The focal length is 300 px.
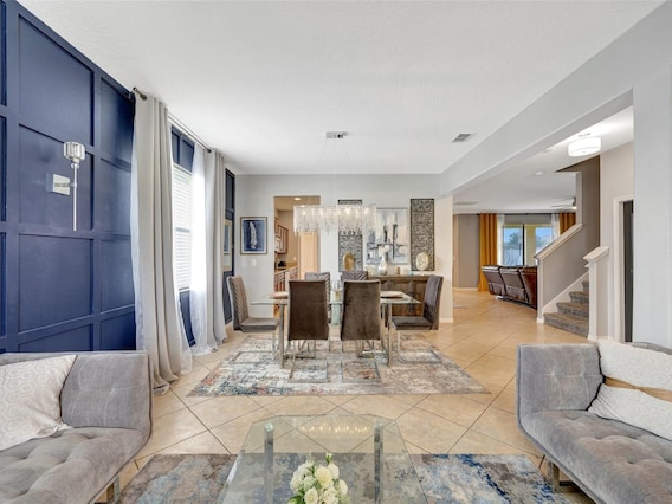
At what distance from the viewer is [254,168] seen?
5.26m

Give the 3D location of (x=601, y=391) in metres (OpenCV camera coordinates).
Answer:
(1.54, 0.81, 1.71)

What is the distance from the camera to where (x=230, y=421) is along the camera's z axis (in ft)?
7.63

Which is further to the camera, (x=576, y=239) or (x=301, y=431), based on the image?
(x=576, y=239)

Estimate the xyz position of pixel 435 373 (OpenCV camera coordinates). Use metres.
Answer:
(1.09, 1.32, 3.22)

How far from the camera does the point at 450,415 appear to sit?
2398mm

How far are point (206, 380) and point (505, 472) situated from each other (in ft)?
8.76

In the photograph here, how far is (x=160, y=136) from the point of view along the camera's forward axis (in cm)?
295

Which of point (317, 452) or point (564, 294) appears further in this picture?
point (564, 294)

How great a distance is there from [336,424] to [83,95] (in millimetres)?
3032

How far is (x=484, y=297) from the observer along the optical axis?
8.89 meters

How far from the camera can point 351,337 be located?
3.27 meters

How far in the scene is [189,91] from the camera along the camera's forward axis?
2744 millimetres

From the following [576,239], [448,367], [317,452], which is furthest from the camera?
[576,239]

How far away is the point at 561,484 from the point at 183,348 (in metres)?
3.36

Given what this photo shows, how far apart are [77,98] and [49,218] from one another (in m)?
0.96

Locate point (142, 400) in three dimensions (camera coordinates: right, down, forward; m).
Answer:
(-1.04, 0.80, 1.60)

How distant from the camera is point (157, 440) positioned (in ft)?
6.88

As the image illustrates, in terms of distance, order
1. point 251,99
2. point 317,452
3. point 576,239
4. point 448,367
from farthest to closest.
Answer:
point 576,239
point 448,367
point 251,99
point 317,452

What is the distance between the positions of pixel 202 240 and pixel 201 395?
2084mm

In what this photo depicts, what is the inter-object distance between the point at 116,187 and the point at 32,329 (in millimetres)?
1310

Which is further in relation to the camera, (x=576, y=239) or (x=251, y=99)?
(x=576, y=239)

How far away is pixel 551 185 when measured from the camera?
21.2 feet
